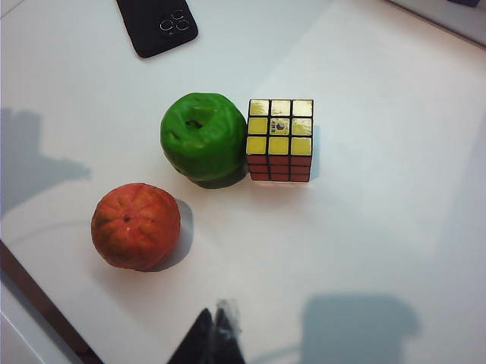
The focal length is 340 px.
<question>For alignment with the wrinkled orange-red round fruit at (x=135, y=221), what lateral step should the arm take?</question>
<answer>Left 0.081 m.</answer>
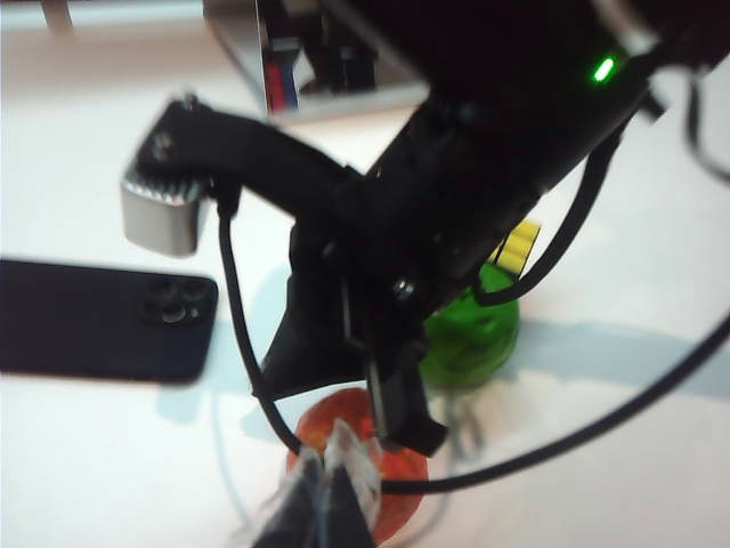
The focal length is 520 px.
<question>For alignment with the black phone at (x=87, y=322), what lateral step should the arm take?</question>
<answer>Left 0.172 m.</answer>
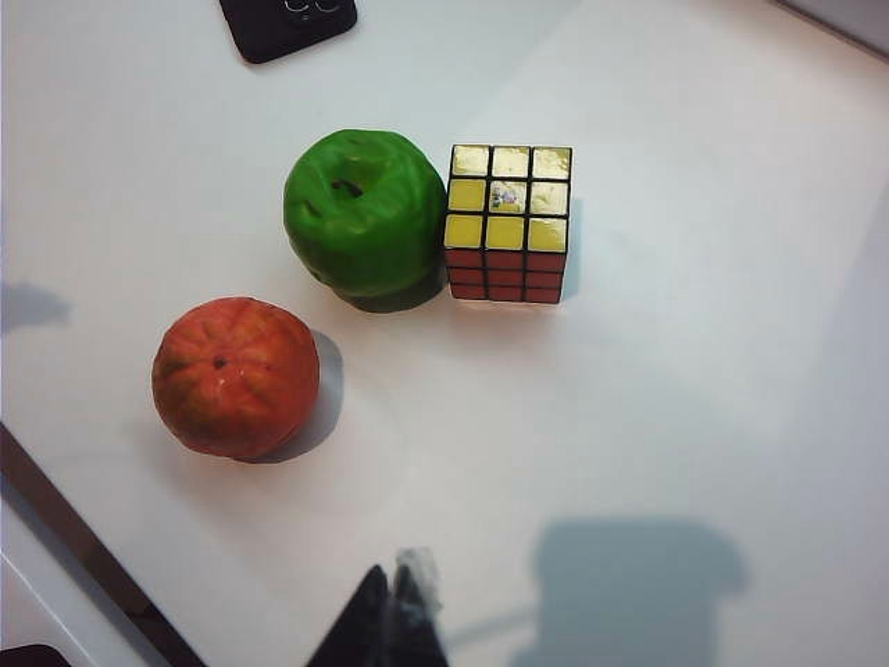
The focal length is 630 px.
<question>For alignment with the phone at (x=270, y=28), what lateral step should the arm take?</question>
<answer>Left 0.114 m.</answer>
